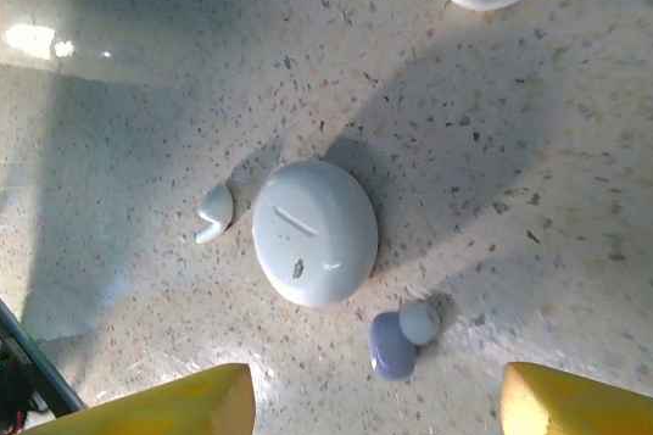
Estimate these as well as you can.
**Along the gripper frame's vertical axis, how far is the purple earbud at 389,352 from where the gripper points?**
down: 30 millimeters

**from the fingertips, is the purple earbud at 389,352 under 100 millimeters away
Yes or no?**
yes

